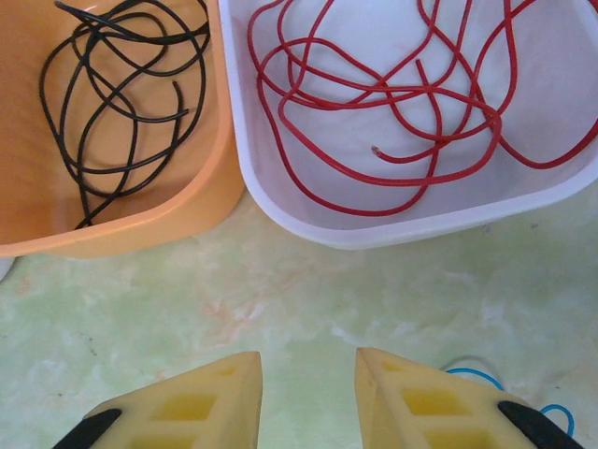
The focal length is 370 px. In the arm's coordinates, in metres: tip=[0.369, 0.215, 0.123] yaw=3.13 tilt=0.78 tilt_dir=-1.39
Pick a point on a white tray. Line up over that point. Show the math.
White tray: at (374, 229)
Going straight down, the gripper lands at: (347, 358)
Offset right in the picture ≈ 0.020 m
Offset up in the picture ≈ 0.049 m
Picture right, in the arm's axes = (cos(yaw), sin(yaw)) = (cos(3.13), sin(3.13)) = (-1.000, 0.012)
Picture up, in the arm's axes = (-sin(yaw), cos(yaw)) = (-0.012, -1.000)
Move = offset right * picture right + offset up * picture up = 0.020 * (-1.000, 0.012) + 0.049 * (-0.012, -1.000) = (-0.021, -0.049) m
New position = tip + move = (0.369, 0.215) + (-0.021, -0.049) = (0.348, 0.166) m
Distance to move = sqrt((-0.021)^2 + (-0.049)^2) = 0.053 m
Lined up to begin with (within 0.02 m)? 0.053 >= 0.02, so no
